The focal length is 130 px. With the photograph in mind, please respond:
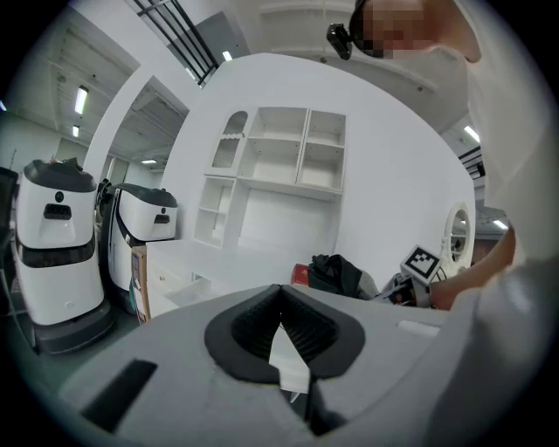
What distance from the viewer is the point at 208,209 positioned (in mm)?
889

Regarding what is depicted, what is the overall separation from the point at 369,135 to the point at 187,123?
2.238 m

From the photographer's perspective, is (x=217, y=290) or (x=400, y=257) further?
(x=400, y=257)

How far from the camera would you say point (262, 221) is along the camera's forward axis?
1.077m

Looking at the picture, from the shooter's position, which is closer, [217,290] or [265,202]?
[217,290]

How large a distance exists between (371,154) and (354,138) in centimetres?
21.5

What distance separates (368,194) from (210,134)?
173.3 centimetres

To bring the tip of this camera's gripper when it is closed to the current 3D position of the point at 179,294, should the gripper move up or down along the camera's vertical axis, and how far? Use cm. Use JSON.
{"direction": "down", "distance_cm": 21.7}

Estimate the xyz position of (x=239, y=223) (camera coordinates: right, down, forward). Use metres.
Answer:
(-0.321, 0.028, 1.046)

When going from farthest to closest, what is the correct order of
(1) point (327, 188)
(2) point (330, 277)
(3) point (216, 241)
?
(3) point (216, 241)
(1) point (327, 188)
(2) point (330, 277)

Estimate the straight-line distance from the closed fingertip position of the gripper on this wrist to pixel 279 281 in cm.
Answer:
52.1

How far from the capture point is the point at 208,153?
1.235 m

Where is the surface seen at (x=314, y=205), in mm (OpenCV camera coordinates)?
(274, -118, 1016)

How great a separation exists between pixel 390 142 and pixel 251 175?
137.8 cm

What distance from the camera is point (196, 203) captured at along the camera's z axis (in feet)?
4.006

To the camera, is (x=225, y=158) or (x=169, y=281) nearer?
(x=169, y=281)

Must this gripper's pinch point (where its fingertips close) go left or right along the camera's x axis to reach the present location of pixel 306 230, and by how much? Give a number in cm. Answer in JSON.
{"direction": "right", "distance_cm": 20.2}

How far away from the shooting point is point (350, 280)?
0.751 feet

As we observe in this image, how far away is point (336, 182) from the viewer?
0.874 m

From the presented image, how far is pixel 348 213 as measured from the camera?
983 millimetres

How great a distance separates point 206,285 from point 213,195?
753 millimetres

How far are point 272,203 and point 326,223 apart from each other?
45.3cm

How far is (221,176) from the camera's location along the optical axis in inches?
34.93

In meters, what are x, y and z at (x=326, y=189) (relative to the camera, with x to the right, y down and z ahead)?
(0.285, -0.191, 0.763)

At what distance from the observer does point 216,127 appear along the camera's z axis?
1247 millimetres

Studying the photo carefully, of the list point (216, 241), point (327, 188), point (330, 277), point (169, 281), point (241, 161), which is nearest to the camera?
point (330, 277)

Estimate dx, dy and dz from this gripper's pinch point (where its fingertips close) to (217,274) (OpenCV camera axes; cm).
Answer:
(-27.0, 17.6, 39.4)
